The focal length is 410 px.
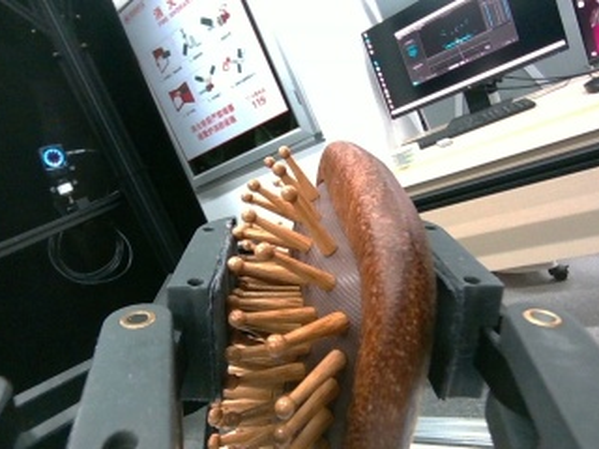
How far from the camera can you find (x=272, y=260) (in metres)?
0.094

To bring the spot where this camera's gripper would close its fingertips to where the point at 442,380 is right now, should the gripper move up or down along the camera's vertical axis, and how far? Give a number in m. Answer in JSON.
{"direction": "down", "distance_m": 0.025}

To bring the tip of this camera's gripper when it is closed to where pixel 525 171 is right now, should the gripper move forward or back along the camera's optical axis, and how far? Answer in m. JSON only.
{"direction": "forward", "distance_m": 0.752}

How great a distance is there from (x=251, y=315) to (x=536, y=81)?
1807 millimetres

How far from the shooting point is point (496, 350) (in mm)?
75

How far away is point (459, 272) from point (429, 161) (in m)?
1.220

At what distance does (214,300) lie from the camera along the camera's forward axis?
80 millimetres

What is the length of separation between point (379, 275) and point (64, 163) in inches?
57.24

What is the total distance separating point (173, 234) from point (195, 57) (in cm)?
63.6

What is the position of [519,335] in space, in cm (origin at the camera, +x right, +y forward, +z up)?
(3.7, 6.9, -1.9)

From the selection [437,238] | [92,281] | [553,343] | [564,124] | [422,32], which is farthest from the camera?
[422,32]

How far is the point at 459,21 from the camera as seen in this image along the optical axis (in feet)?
4.630

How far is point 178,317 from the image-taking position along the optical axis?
7.9 cm

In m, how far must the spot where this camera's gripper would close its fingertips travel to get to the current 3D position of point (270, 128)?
1.350

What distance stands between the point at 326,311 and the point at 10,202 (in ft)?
4.566

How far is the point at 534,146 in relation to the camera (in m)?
1.104

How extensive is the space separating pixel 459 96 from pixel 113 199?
143.6cm

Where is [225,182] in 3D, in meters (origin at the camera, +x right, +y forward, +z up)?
(-0.291, 1.590, 0.165)

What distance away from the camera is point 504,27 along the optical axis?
1.368 m

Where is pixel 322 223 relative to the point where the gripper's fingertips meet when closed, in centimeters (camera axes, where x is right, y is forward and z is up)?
(0.2, -0.6, 0.7)

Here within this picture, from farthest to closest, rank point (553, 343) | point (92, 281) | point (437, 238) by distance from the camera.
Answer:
point (92, 281)
point (437, 238)
point (553, 343)

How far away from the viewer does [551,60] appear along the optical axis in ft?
4.776

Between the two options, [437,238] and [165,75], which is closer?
[437,238]

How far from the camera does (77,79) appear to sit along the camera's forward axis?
1.275m

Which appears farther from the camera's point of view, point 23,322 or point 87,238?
point 87,238

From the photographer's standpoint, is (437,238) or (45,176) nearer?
(437,238)

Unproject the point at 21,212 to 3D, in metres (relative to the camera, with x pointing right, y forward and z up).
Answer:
(-0.845, 1.192, 0.037)
